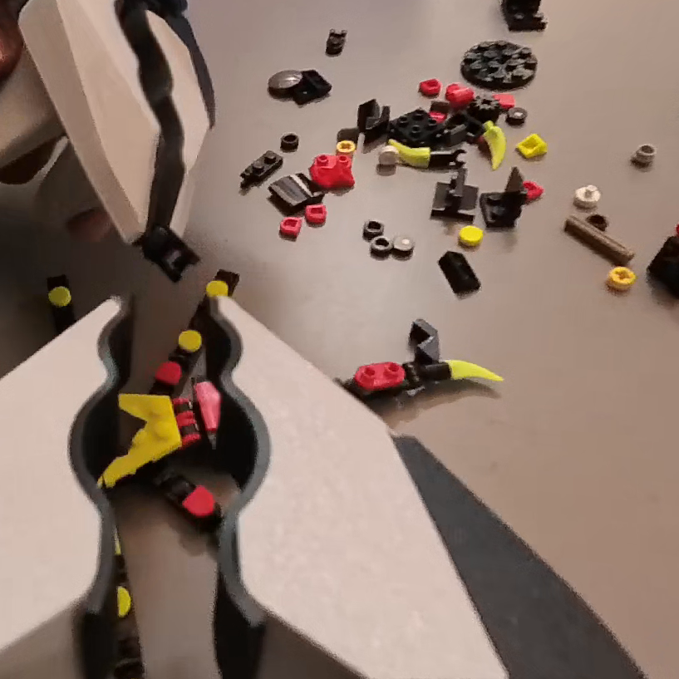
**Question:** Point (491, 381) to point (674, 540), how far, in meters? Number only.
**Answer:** 0.06

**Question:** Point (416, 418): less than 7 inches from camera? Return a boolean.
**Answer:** False

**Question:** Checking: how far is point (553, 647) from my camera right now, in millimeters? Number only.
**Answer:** 73

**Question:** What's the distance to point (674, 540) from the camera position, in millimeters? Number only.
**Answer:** 210

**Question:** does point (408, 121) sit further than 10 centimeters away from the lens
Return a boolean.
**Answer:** True

